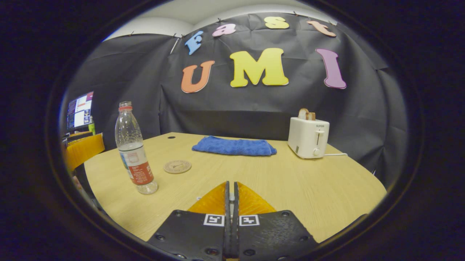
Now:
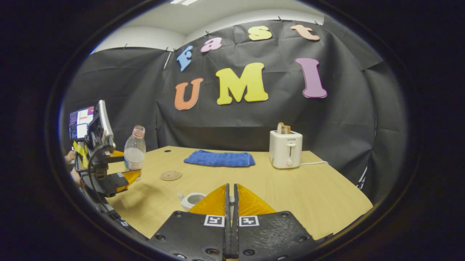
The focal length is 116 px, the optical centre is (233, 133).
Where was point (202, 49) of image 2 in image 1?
[213, 34]
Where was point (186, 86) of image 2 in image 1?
[195, 68]
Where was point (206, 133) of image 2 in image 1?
[216, 119]
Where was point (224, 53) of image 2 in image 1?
[239, 37]
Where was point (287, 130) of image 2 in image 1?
[312, 117]
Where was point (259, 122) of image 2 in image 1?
[278, 108]
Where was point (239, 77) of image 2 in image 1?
[256, 60]
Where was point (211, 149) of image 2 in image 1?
[222, 135]
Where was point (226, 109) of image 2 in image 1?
[240, 92]
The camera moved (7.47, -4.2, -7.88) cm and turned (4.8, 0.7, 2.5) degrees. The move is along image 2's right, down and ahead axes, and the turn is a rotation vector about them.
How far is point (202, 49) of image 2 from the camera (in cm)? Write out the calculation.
Same point in image 1: (213, 34)
Lens distortion: too large to triangulate
Depth by eye ~ 81.7 cm
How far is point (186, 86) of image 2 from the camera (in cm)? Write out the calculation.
Same point in image 1: (195, 68)
Lens distortion: too large to triangulate
Depth by eye ~ 88.1 cm
